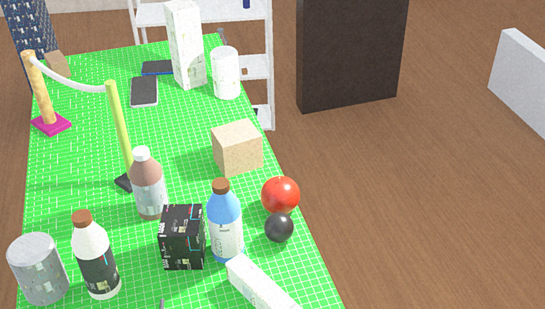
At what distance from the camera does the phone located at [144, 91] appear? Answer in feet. 5ft.
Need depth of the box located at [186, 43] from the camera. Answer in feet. 5ft.
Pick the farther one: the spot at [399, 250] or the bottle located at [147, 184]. The spot at [399, 250].
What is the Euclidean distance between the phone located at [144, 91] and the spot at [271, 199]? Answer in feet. 2ft.
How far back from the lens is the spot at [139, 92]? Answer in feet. 5ft.
